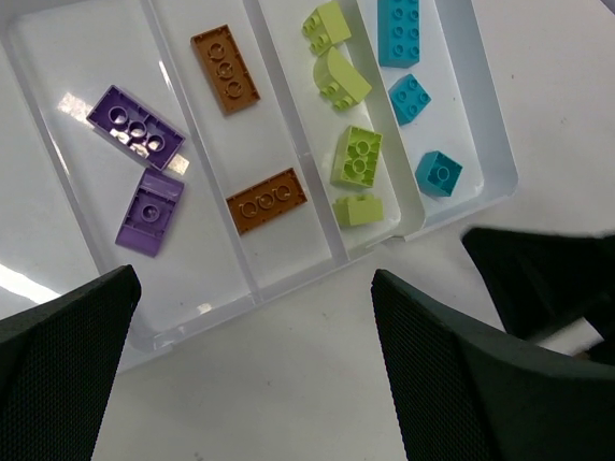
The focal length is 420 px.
During a right-to-left gripper sweep in the camera's view, is the lime green lego at pixel [325, 28] reached after or before the gripper's present spot? -> Before
If this photo were mirrored top-to-bottom, would the purple brick at pixel [124, 119] appear on the left or right of the lime green lego at pixel [325, 28]? -> Left
Suppose the white tray at pixel [38, 205] gets nudged to the right in the picture; would it end up more centred? -> Yes
